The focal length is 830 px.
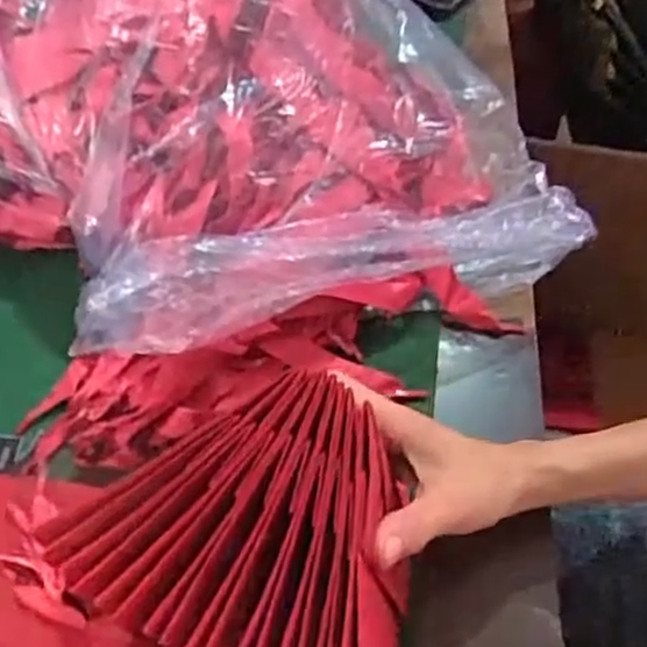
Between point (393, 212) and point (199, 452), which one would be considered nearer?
point (199, 452)

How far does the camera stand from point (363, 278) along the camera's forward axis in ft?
1.642

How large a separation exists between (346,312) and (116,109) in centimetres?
18.0

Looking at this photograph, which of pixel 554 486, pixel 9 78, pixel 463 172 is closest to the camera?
pixel 554 486

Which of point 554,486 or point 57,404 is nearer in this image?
point 554,486

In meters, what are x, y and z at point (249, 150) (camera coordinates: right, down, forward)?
(-0.043, -0.103, 0.511)

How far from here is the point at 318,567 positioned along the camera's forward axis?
13.74 inches

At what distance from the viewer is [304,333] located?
21.29 inches

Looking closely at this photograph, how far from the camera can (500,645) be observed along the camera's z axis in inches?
17.90

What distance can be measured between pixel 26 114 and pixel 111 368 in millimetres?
153

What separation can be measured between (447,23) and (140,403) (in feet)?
1.324

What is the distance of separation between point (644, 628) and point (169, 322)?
0.358 metres

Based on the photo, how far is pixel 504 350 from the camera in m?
0.548

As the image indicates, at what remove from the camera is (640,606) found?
514 mm

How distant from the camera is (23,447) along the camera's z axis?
20.98 inches

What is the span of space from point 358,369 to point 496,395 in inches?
3.67

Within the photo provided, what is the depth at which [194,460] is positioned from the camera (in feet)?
1.240

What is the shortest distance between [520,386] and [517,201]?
0.121 m

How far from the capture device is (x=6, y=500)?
497 mm

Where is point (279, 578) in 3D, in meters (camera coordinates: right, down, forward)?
(-0.019, 0.109, 0.350)

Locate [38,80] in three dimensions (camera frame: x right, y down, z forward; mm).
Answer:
(-158, -135, 491)

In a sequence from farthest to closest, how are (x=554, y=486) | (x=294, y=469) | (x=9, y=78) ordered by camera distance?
(x=9, y=78)
(x=554, y=486)
(x=294, y=469)
